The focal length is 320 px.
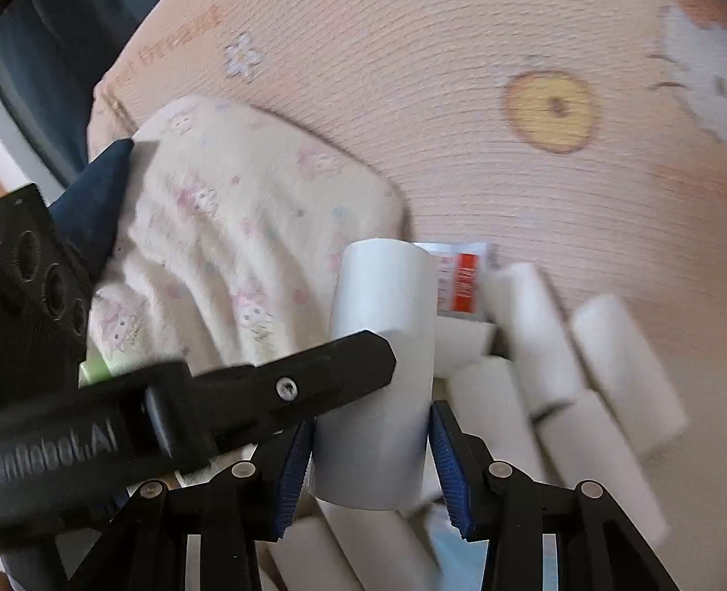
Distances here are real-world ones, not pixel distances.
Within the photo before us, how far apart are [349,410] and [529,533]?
68 millimetres

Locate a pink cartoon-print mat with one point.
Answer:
(523,154)

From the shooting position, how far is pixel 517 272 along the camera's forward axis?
7.94 inches

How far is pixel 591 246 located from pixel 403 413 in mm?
189

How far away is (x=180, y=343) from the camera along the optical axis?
0.689ft

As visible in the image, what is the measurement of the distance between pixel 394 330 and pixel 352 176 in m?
0.197

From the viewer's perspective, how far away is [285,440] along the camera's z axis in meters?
0.090

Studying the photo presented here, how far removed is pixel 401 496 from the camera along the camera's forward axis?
0.315 feet

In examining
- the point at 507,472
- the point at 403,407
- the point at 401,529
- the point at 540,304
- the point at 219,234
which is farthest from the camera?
the point at 219,234

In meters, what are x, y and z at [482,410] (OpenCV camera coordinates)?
(0.067, 0.064, 0.163)

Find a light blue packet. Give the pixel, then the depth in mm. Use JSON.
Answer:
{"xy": [453, 546], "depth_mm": 109}

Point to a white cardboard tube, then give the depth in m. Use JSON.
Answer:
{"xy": [386, 441], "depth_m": 0.098}

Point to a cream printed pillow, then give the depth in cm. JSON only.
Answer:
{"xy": [231, 231], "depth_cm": 23.8}

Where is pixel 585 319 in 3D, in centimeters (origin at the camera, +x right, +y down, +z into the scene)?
(13.7, 1.2, 16.3)

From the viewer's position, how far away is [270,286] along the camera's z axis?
0.234 metres

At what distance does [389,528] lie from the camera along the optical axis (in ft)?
0.454

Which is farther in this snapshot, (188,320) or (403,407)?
(188,320)

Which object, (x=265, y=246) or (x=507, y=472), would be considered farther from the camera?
(x=265, y=246)

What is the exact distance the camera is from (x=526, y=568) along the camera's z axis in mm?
38

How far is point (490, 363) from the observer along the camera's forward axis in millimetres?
175

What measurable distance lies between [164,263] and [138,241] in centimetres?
4.1
